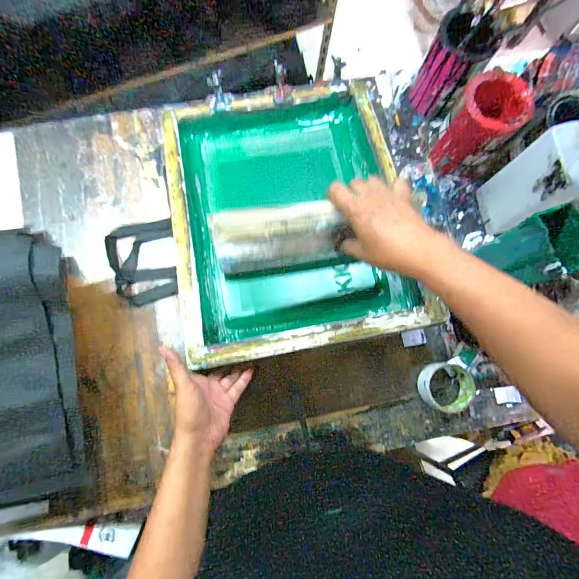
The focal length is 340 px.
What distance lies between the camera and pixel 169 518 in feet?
1.21

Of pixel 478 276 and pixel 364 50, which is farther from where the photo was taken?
pixel 364 50

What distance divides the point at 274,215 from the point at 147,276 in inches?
14.47

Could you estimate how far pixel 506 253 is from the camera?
534 mm

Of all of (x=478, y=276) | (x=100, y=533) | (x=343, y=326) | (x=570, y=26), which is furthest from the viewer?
(x=570, y=26)

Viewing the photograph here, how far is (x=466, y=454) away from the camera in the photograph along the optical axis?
0.81 m

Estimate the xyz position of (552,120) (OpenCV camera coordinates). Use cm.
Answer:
(44.7, -28.4, 58.2)

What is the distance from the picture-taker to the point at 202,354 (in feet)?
1.62

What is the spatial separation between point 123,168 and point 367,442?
28.05 inches

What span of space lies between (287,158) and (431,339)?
17.81 inches

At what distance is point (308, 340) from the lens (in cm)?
50.3

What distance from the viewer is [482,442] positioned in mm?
696

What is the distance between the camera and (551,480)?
27.87 inches

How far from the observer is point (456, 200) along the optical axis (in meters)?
0.67

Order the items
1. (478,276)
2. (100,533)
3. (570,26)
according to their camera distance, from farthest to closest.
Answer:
(570,26), (100,533), (478,276)

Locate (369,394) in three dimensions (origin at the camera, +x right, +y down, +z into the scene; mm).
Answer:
(149, 199, 618)

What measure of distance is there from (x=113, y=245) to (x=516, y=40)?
2.21 metres

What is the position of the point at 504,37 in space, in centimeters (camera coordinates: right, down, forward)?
(110.4, -128.9, 178.6)

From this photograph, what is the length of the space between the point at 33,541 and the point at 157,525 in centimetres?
49.1

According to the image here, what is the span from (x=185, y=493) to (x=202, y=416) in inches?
3.52

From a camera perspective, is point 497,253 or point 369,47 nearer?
point 497,253

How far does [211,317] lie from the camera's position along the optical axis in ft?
1.83

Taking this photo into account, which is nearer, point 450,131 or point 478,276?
point 478,276
